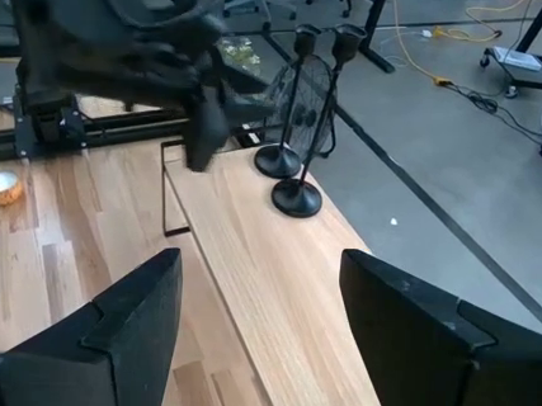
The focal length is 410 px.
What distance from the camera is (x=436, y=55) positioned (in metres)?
3.629

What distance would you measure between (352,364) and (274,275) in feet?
0.394

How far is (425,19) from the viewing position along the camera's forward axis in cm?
425.4

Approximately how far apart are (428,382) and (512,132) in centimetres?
330.1

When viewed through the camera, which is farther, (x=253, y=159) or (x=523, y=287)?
(x=523, y=287)

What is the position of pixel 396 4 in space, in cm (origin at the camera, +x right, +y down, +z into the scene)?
(131.5, -210.0, 441.6)

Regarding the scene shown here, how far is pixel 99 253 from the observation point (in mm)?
613

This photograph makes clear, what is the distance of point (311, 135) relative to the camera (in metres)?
1.999

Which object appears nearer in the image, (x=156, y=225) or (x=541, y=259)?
(x=156, y=225)

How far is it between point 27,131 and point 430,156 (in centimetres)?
230.1

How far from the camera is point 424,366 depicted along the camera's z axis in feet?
0.241

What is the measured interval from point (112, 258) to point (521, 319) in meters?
1.767

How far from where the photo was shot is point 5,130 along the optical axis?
2.419 ft

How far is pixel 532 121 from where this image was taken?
3.034 meters

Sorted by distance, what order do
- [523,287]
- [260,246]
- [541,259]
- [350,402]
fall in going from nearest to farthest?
[350,402] < [260,246] < [523,287] < [541,259]

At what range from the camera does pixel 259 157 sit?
605 mm

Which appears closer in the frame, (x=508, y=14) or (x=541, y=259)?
(x=541, y=259)

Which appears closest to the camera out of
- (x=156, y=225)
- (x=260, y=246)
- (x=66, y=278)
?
(x=260, y=246)

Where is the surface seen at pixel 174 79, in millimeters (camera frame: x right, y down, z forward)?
(-82, -105, 340)

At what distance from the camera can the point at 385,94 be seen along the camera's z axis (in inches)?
118.31

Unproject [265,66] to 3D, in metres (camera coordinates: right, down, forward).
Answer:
(-0.043, -1.012, 3.032)

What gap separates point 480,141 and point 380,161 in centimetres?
82.3

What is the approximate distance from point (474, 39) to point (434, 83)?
1205 millimetres
